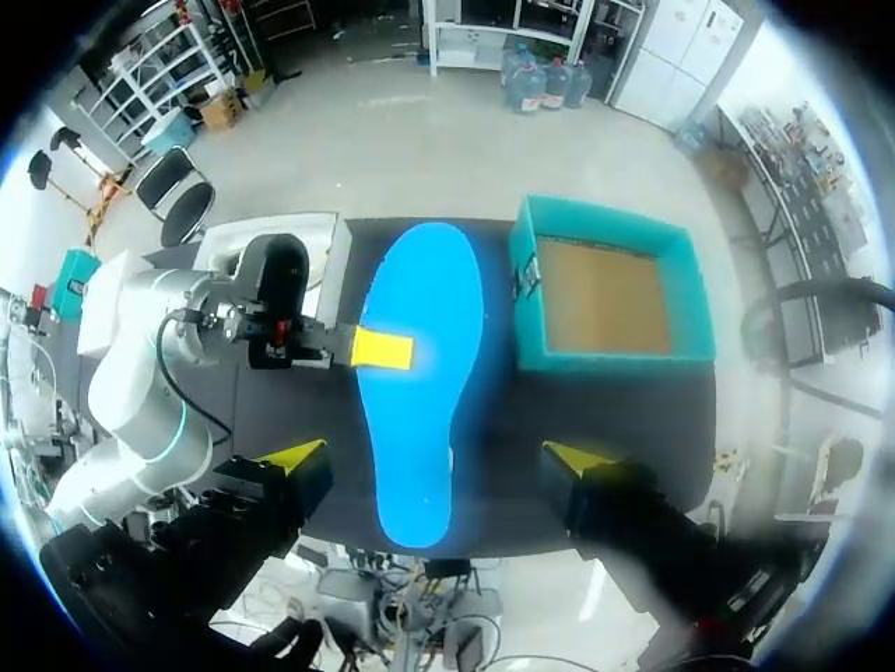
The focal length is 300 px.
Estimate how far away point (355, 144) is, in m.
1.629
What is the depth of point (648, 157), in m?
1.642
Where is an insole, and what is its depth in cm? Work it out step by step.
Position in the image: (424, 297)
Endpoints: (359, 379), (463, 388)
Size in the image = sqrt((463 - 359)**2 + (388 - 379)**2) = 104 px
Actual size ~ 7.5 cm
Distance from the camera = focal length * actual size / size in the image = 300 * 7.5 / 104 = 21.6 cm
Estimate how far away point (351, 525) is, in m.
0.480
